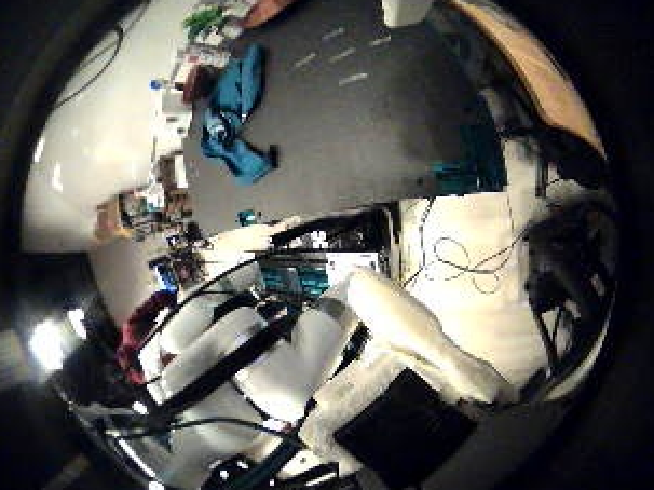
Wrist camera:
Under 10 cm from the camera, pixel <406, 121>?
No.
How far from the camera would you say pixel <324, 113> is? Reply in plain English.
Looks like 23.3 cm.
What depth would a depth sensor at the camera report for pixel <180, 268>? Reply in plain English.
Approximately 327.2 cm.
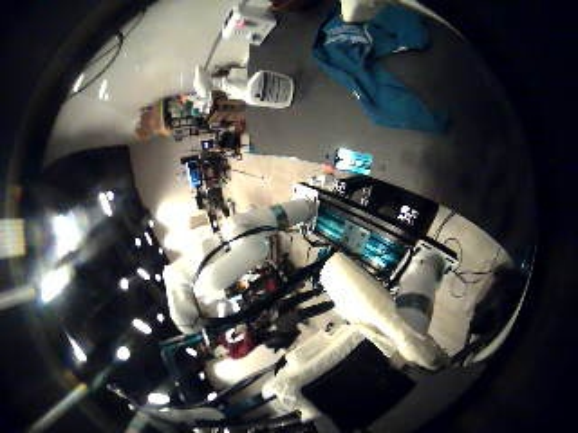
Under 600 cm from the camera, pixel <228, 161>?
Yes.
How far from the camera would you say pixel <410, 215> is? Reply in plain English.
Looks like 28.9 cm.
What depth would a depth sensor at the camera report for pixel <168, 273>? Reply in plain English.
Approximately 30.4 cm.
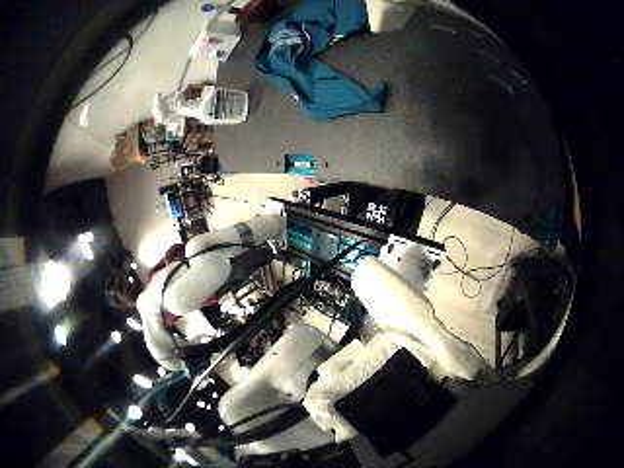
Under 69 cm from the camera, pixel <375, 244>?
Yes.
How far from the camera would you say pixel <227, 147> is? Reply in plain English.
Looks like 50.6 cm.
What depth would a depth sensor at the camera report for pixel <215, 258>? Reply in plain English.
Approximately 31.6 cm.
